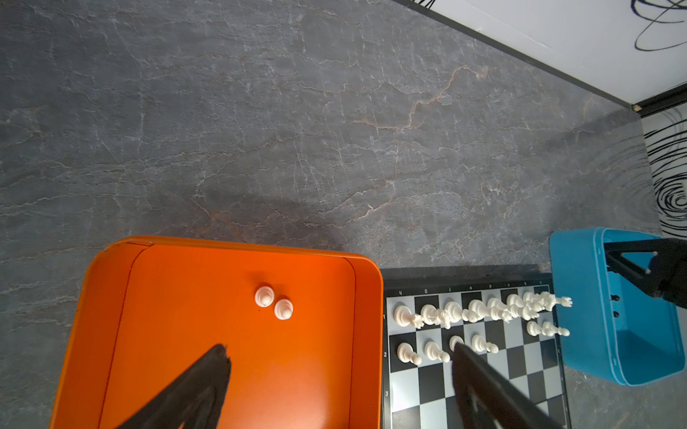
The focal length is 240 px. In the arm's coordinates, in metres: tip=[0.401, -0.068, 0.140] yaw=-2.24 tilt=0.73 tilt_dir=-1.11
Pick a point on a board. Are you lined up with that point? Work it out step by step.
Board: at (418, 401)
Where the gripper would land, going straight down: (289, 308)
Error right in the picture: about 0.126 m
Error up in the picture: about -0.087 m
Picture right, in the arm's axes = (cos(yaw), sin(yaw)) = (cos(-2.24), sin(-2.24)) = (-0.620, -0.784)
Picture up, in the arm's axes = (-sin(yaw), cos(yaw)) = (0.784, -0.620)
Move = error right * picture right + error up * picture up = 0.126 * (-0.620, -0.784) + (-0.087) * (0.784, -0.620) = (-0.146, -0.045) m
New position = tip + move = (0.401, -0.068) + (-0.146, -0.045) = (0.255, -0.113) m
Length of the move = sqrt((-0.146)^2 + (-0.045)^2) = 0.153 m
Lined up (within 0.02 m)? 0.153 >= 0.02, so no
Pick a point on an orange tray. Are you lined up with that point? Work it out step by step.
Orange tray: at (168, 298)
Where the gripper would land, going straight down: (289, 308)
Error right in the picture: about -0.090 m
Error up in the picture: about 0.010 m
Picture right, in the arm's axes = (cos(yaw), sin(yaw)) = (cos(-2.24), sin(-2.24)) = (-0.620, -0.784)
Picture up, in the arm's axes = (-sin(yaw), cos(yaw)) = (0.784, -0.620)
Move = error right * picture right + error up * picture up = -0.090 * (-0.620, -0.784) + 0.010 * (0.784, -0.620) = (0.064, 0.064) m
New position = tip + move = (0.401, -0.068) + (0.064, 0.064) = (0.465, -0.004) m
Length of the move = sqrt(0.064^2 + 0.064^2) = 0.091 m
Lined up (within 0.02 m)? 0.091 >= 0.02, so no
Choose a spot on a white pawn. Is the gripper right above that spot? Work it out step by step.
White pawn: at (406, 355)
Where the gripper would land, going straight down: (289, 308)
Error right in the picture: about 0.107 m
Error up in the picture: about -0.044 m
Picture right, in the arm's axes = (cos(yaw), sin(yaw)) = (cos(-2.24), sin(-2.24)) = (-0.620, -0.784)
Picture up, in the arm's axes = (-sin(yaw), cos(yaw)) = (0.784, -0.620)
Move = error right * picture right + error up * picture up = 0.107 * (-0.620, -0.784) + (-0.044) * (0.784, -0.620) = (-0.101, -0.057) m
New position = tip + move = (0.401, -0.068) + (-0.101, -0.057) = (0.300, -0.125) m
Length of the move = sqrt((-0.101)^2 + (-0.057)^2) = 0.116 m
Lined up (within 0.02 m)? 0.116 >= 0.02, so no
